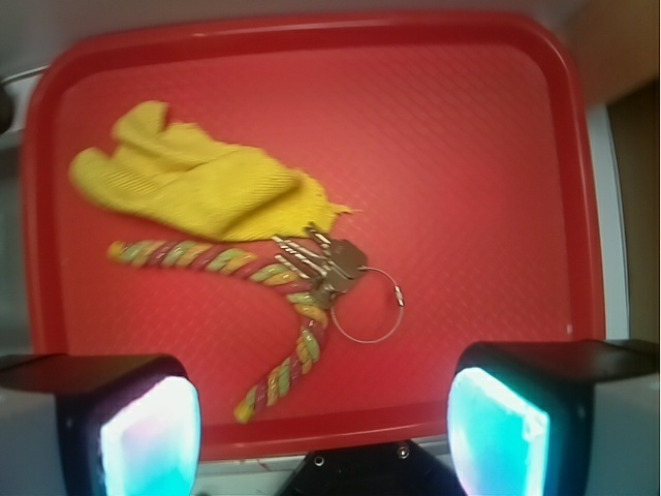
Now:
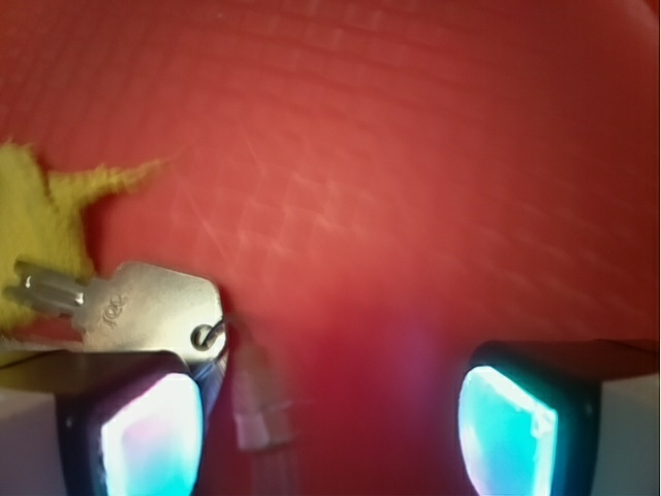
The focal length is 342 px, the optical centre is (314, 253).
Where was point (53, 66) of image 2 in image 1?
[332, 153]
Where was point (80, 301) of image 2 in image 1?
[326, 243]
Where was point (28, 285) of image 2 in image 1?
[310, 232]
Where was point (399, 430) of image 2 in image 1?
[397, 315]
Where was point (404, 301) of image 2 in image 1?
[414, 281]
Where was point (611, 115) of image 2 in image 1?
[505, 253]
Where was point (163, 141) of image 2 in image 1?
[363, 202]
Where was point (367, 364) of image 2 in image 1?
[396, 294]
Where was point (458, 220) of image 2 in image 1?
[439, 265]
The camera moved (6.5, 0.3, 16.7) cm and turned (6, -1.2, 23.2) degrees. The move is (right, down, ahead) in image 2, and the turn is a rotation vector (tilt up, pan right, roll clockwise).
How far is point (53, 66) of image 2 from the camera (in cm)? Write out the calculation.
Same point in image 1: (332, 153)
Lens distortion: too large to triangulate
Estimated depth: about 8.4 cm
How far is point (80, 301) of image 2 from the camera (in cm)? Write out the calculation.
Same point in image 1: (326, 243)
Lens distortion: too large to triangulate
Estimated depth: about 7.0 cm
